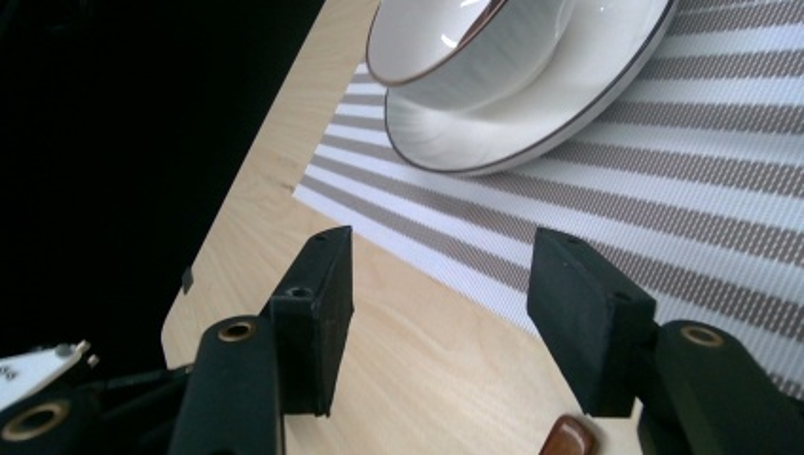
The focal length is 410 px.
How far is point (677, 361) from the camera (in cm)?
6.1
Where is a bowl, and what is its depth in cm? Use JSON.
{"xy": [459, 52], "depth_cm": 17.3}
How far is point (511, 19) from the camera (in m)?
0.17
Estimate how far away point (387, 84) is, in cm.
20.7
